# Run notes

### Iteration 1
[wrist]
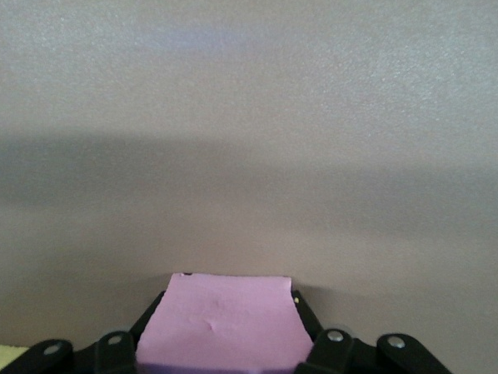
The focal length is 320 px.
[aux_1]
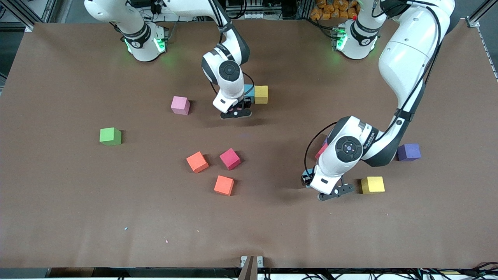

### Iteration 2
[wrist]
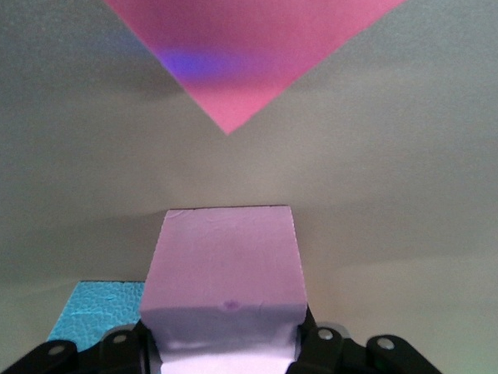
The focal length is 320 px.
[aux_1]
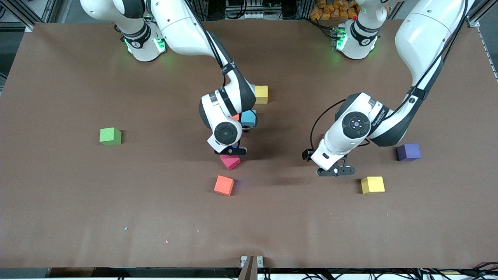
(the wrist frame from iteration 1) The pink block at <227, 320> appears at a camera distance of 12.5 cm.
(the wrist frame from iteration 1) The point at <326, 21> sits 13.3 cm from the camera.
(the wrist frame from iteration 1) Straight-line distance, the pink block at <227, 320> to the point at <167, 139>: 8.1 cm.
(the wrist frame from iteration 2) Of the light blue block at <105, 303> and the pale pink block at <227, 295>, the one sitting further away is the light blue block.
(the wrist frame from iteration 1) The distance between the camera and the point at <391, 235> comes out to 15.2 cm.
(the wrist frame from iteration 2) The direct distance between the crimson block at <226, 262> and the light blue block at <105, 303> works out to 9.2 cm.
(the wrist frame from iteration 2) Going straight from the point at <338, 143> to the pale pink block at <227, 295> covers 8.4 cm.
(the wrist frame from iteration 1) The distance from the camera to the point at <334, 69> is 13.7 cm.
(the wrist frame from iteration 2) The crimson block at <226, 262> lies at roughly 12.8 cm from the camera.
